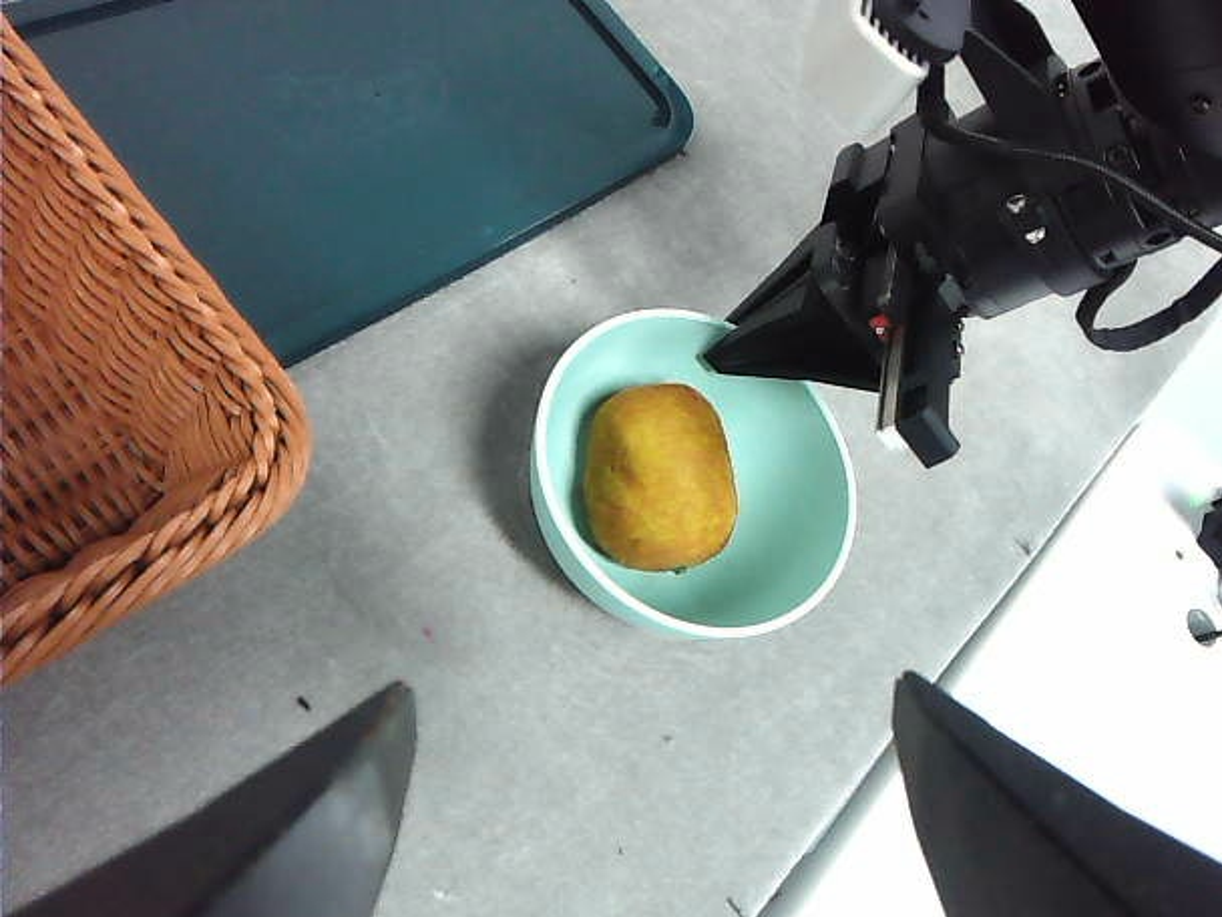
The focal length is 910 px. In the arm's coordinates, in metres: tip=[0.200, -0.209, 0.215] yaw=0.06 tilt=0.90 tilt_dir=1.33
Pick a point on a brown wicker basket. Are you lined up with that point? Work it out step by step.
Brown wicker basket: pixel (101, 362)
Going straight down, the gripper lands at: (446, 857)
Offset right in the image ≈ -0.122 m
Offset up in the image ≈ 0.132 m
Image right, in the arm's axes = (cos(yaw), sin(yaw)) = (cos(0.06), sin(0.06)) = (0.998, 0.060)
Image up, in the arm's axes = (-sin(yaw), cos(yaw)) = (-0.060, 0.998)
Move = offset right * image right + offset up * image up = -0.122 * (0.998, 0.060) + 0.132 * (-0.060, 0.998) = (-0.130, 0.124) m
Goal = tip + move = (0.200, -0.209) + (-0.130, 0.124) = (0.070, -0.085) m
Length of the move = sqrt((-0.130)^2 + 0.124^2) = 0.180 m
Lined up (within 0.02 m)? 0.180 >= 0.02, so no
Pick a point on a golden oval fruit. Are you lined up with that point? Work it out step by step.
Golden oval fruit: pixel (658, 477)
Going straight down, the gripper lands at: (446, 857)
Offset right in the image ≈ 0.052 m
Offset up in the image ≈ 0.117 m
Image right, in the arm's axes = (cos(yaw), sin(yaw)) = (cos(0.06), sin(0.06)) = (0.998, 0.060)
Image up, in the arm's axes = (-sin(yaw), cos(yaw)) = (-0.060, 0.998)
Move = offset right * image right + offset up * image up = 0.052 * (0.998, 0.060) + 0.117 * (-0.060, 0.998) = (0.045, 0.120) m
Goal = tip + move = (0.200, -0.209) + (0.045, 0.120) = (0.245, -0.089) m
Length of the move = sqrt(0.045^2 + 0.120^2) = 0.128 m
Lined up (within 0.02 m)? 0.128 >= 0.02, so no
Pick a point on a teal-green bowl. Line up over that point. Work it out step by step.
Teal-green bowl: pixel (794, 523)
Going straight down, the gripper lands at: (446, 857)
Offset right in the image ≈ 0.113 m
Offset up in the image ≈ 0.117 m
Image right, in the arm's axes = (cos(yaw), sin(yaw)) = (cos(0.06), sin(0.06)) = (0.998, 0.060)
Image up, in the arm's axes = (-sin(yaw), cos(yaw)) = (-0.060, 0.998)
Move = offset right * image right + offset up * image up = 0.113 * (0.998, 0.060) + 0.117 * (-0.060, 0.998) = (0.106, 0.124) m
Goal = tip + move = (0.200, -0.209) + (0.106, 0.124) = (0.306, -0.085) m
Length of the move = sqrt(0.106^2 + 0.124^2) = 0.163 m
Lined up already (within 0.02 m)? 0.163 >= 0.02, so no
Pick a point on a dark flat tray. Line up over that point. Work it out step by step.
Dark flat tray: pixel (364, 141)
Going straight down, the gripper lands at: (446, 857)
Offset right in the image ≈ -0.063 m
Offset up in the image ≈ 0.260 m
Image right, in the arm's axes = (cos(yaw), sin(yaw)) = (cos(0.06), sin(0.06)) = (0.998, 0.060)
Image up, in the arm's axes = (-sin(yaw), cos(yaw)) = (-0.060, 0.998)
Move = offset right * image right + offset up * image up = -0.063 * (0.998, 0.060) + 0.260 * (-0.060, 0.998) = (-0.078, 0.256) m
Goal = tip + move = (0.200, -0.209) + (-0.078, 0.256) = (0.122, 0.047) m
Length of the move = sqrt((-0.078)^2 + 0.256^2) = 0.268 m
Lined up already (within 0.02 m)? 0.268 >= 0.02, so no
